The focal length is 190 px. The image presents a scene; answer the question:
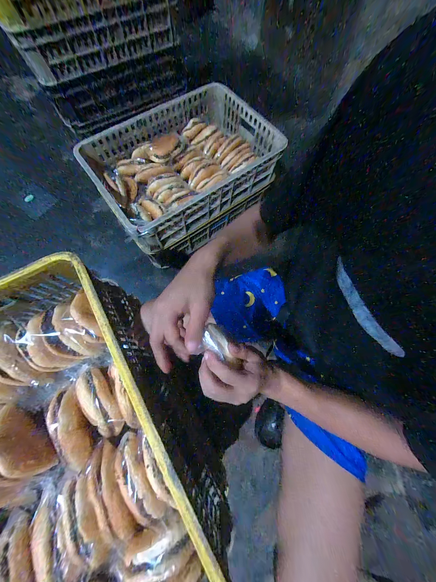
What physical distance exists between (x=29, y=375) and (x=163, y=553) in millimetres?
374

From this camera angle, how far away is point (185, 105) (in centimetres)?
70.5

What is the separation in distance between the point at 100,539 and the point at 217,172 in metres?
0.914

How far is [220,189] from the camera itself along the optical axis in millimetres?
590

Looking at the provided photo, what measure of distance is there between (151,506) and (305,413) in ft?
0.928

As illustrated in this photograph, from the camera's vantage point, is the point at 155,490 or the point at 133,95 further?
the point at 133,95

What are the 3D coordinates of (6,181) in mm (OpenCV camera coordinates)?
(-571, -295, 510)

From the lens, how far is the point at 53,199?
0.576 m

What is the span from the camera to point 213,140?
2.379 feet

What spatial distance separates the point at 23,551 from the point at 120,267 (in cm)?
66.3

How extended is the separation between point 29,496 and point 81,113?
1274 millimetres

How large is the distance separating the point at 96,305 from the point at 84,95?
38.28 inches

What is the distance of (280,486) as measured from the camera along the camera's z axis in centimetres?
58.1

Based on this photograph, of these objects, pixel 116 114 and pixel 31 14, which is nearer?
pixel 31 14

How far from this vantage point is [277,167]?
27.66 inches

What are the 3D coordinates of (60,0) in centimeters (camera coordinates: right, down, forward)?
(-41.8, -77.2, 50.3)

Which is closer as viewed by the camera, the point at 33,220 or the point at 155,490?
the point at 155,490

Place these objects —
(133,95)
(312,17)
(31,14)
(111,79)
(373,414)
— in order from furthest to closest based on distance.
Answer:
1. (133,95)
2. (111,79)
3. (31,14)
4. (312,17)
5. (373,414)

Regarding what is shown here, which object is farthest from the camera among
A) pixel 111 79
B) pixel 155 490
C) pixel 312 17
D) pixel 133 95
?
pixel 133 95

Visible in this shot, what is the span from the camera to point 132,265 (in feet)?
2.435

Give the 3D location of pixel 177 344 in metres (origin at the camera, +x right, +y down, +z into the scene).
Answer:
(-0.045, 0.061, 0.214)

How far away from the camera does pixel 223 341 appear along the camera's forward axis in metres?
0.233

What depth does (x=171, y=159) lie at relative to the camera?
671 mm
